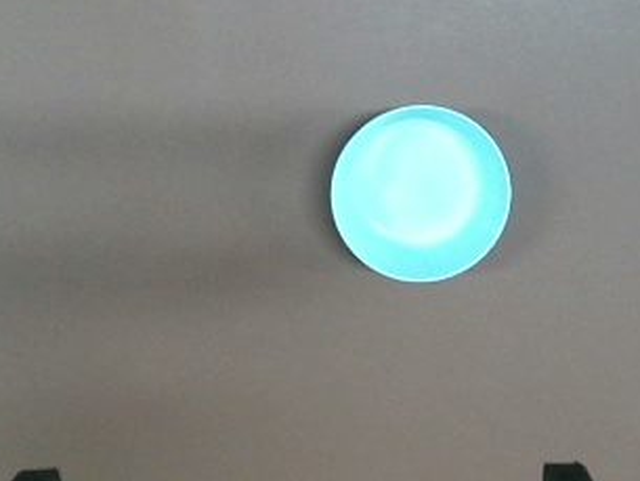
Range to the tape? This photo doesn't show any tape.
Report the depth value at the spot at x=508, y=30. roughly 549 millimeters
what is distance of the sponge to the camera The camera can't see the sponge from here.
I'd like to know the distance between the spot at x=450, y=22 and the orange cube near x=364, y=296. No orange cube in view, so I can't say.
